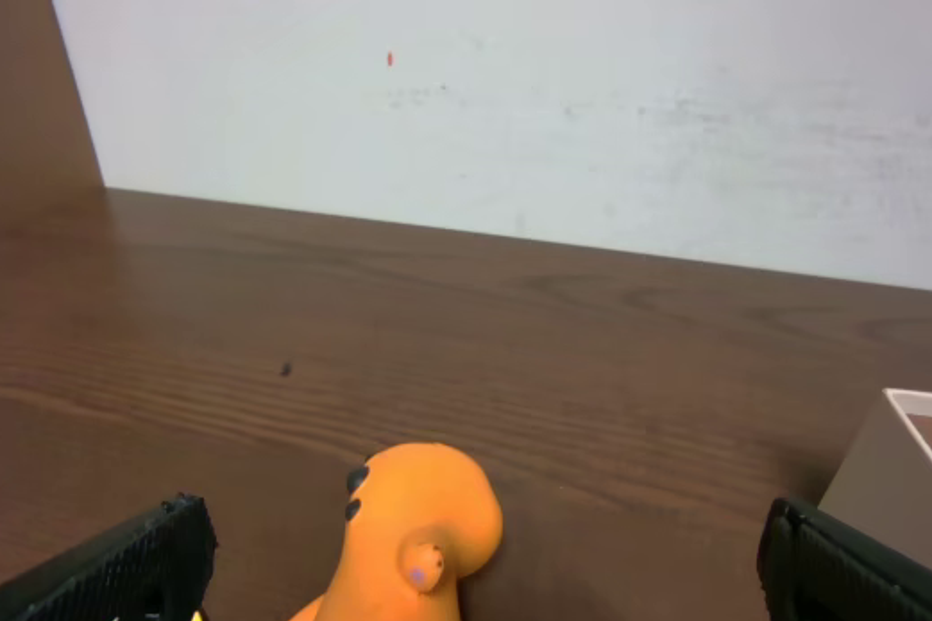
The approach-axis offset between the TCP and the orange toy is 4.1 inches.
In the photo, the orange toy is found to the left of the gripper.
